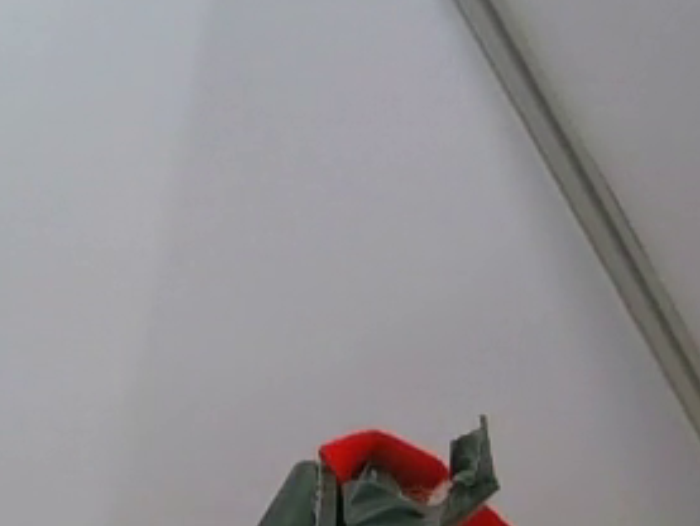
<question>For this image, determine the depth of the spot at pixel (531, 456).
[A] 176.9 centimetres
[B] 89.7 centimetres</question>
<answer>[B]</answer>
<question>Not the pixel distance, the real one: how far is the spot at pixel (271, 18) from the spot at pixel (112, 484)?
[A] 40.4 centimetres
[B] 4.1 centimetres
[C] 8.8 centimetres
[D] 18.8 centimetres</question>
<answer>[A]</answer>
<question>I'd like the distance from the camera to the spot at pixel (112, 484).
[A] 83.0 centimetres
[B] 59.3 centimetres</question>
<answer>[A]</answer>
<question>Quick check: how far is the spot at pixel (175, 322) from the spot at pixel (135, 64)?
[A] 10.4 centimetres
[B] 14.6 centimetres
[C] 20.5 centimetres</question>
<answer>[C]</answer>
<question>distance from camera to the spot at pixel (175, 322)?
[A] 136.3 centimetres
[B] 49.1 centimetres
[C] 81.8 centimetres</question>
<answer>[C]</answer>
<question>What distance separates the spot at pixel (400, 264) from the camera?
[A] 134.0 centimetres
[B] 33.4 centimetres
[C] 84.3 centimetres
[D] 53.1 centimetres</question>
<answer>[C]</answer>
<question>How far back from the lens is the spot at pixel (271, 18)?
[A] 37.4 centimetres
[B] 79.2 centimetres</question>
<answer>[B]</answer>
